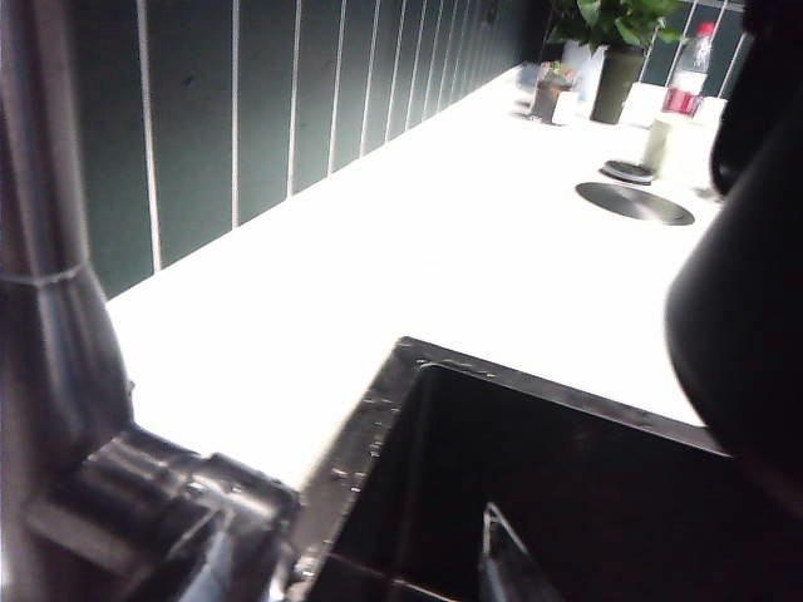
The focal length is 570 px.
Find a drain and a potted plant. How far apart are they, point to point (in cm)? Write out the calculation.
Drain: at (629, 201), depth ≈ 79.0 cm
Potted plant: at (622, 25), depth ≈ 122.3 cm
Offset across the image ≈ 47.6 cm
Depth offset = 122.3 - 79.0 = 43.3 cm
Distance = sqrt(offset across the image^2 + depth offset^2) = sqrt(47.6^2 + 43.3^2) = 64.3 cm
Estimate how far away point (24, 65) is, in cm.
11.9
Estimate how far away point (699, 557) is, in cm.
37.8
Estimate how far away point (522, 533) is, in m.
0.41
